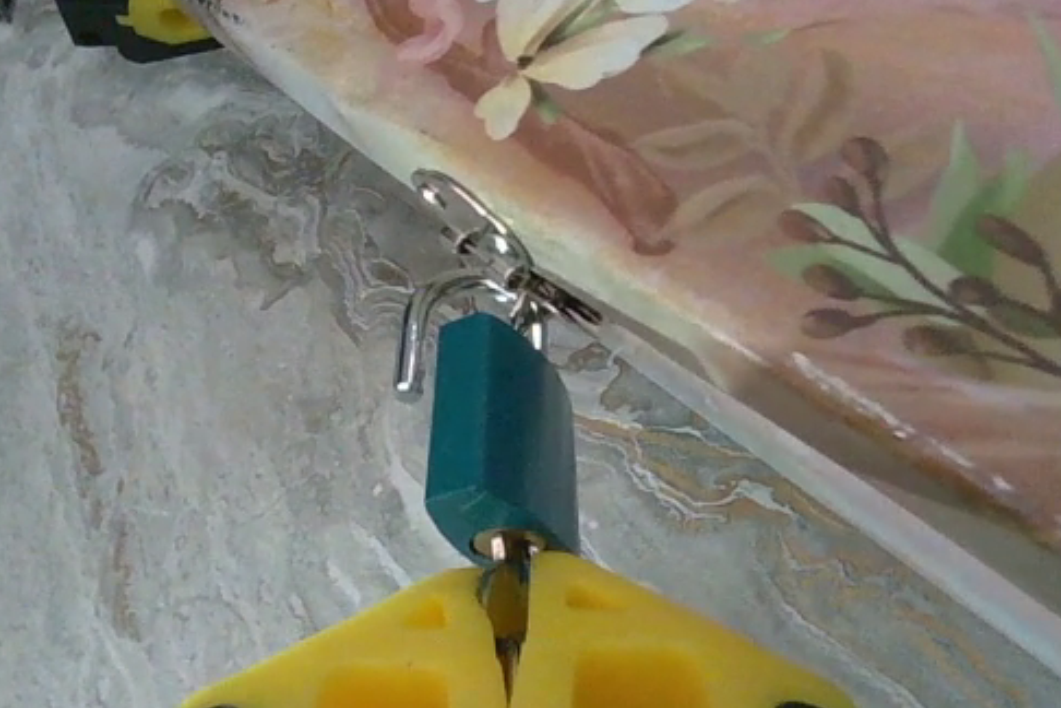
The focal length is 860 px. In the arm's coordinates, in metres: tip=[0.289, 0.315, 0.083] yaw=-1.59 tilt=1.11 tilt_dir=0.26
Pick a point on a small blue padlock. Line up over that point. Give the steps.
Small blue padlock: pixel (501, 442)
Spot straight below the gripper: (699, 694)
Error right in the image ~ 0.005 m, ignoring height (the point only appears left of the landing spot because of the viewpoint)
Error up in the image ~ 0.015 m
Image right, in the arm's axes = (cos(yaw), sin(yaw)) = (cos(-1.59), sin(-1.59)) = (-0.019, -1.000)
Image up, in the arm's axes = (-sin(yaw), cos(yaw)) = (1.000, -0.019)
Move = error right * image right + error up * image up = 0.005 * (-0.019, -1.000) + 0.015 * (1.000, -0.019) = (0.015, -0.005) m
Goal = tip + move = (0.289, 0.315) + (0.015, -0.005) = (0.304, 0.310) m
Distance to move = sqrt(0.015**2 + (-0.005)**2) = 0.016 m
Lined up before moving (within 0.02 m)? 0.016 < 0.02, so yes
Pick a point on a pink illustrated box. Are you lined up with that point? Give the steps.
Pink illustrated box: pixel (845, 92)
Spot straight below the gripper: (699, 694)
Error right in the image ~ 0.048 m
Error up in the image ~ 0.040 m
Image right, in the arm's axes = (cos(yaw), sin(yaw)) = (cos(-1.59), sin(-1.59)) = (-0.019, -1.000)
Image up, in the arm's axes = (-sin(yaw), cos(yaw)) = (1.000, -0.019)
Move = error right * image right + error up * image up = 0.048 * (-0.019, -1.000) + 0.040 * (1.000, -0.019) = (0.039, -0.049) m
Goal = tip + move = (0.289, 0.315) + (0.039, -0.049) = (0.328, 0.266) m
Distance to move = sqrt(0.039**2 + (-0.049)**2) = 0.063 m
Lined up (within 0.02 m)? 0.063 >= 0.02, so no
